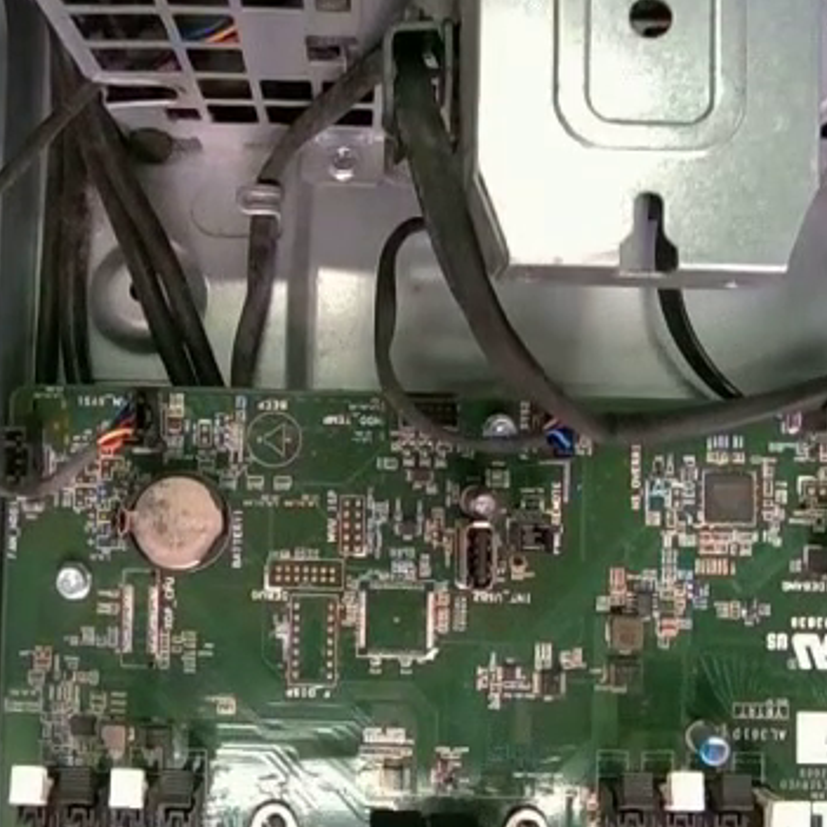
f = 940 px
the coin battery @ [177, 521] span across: 2.0 cm.
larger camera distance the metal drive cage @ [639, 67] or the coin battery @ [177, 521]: The coin battery.
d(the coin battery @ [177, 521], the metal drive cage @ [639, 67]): 12.7 cm.
